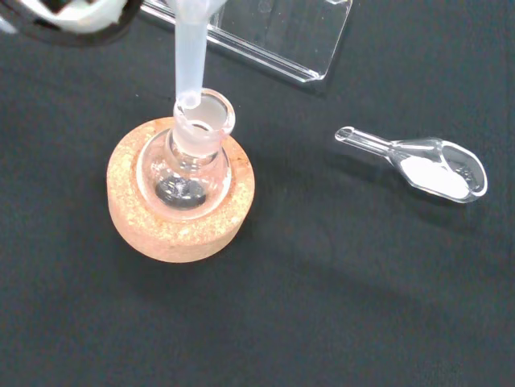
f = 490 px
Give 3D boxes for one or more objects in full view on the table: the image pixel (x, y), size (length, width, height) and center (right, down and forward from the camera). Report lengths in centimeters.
1. glass weighing scoop: [436, 166], [10.5, 2.9, 2.7], [10.4, -2.2, 33.0] cm

